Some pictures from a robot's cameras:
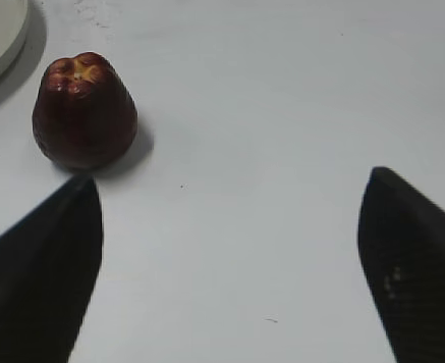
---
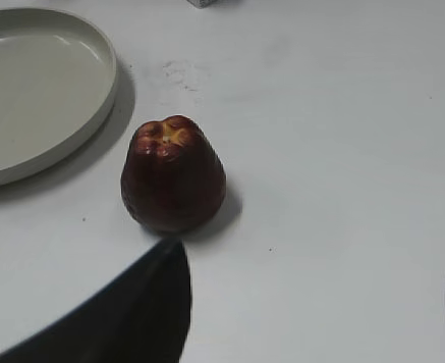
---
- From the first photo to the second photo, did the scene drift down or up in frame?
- down
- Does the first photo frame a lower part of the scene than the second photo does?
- yes
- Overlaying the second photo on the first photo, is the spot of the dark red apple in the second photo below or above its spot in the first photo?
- below
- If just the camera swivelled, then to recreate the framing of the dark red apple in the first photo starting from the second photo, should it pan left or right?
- right
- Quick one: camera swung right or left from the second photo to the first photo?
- right
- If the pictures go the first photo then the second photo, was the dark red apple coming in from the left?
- yes
